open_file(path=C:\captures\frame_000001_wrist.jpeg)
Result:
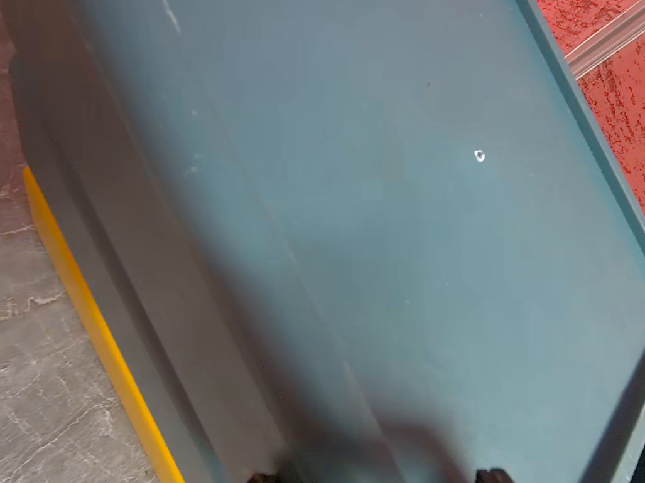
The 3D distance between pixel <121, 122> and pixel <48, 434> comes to 0.22 m.
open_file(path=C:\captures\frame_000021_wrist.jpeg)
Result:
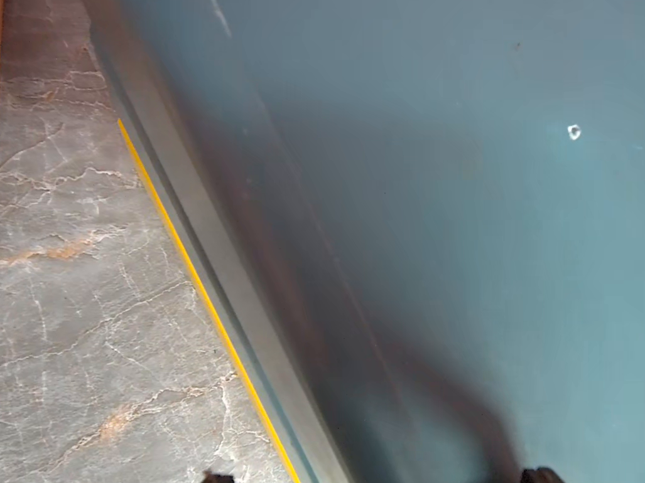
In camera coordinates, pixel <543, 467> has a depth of 0.09 m.
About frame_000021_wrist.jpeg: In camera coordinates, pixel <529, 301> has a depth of 0.10 m.
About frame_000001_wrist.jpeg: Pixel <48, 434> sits 0.25 m from the camera.
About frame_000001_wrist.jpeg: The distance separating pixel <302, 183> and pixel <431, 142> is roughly 0.05 m.
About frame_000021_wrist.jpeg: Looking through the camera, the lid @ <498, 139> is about 0.10 m away.
